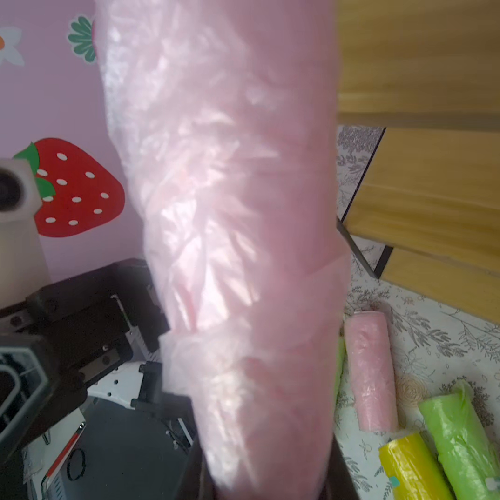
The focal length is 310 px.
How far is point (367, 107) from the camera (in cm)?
17.0
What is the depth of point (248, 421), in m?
0.066
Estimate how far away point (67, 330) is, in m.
0.183
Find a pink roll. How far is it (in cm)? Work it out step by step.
Location: (372, 381)
Endpoints: (350, 375), (393, 369)
Size in the image = √((393 − 350)² + (375 − 369)²) = 43 px
Physical size ≈ 5.6 cm
Depth = focal length × physical size ÷ size in the image = 310 × 5.6 ÷ 43 = 40.4 cm
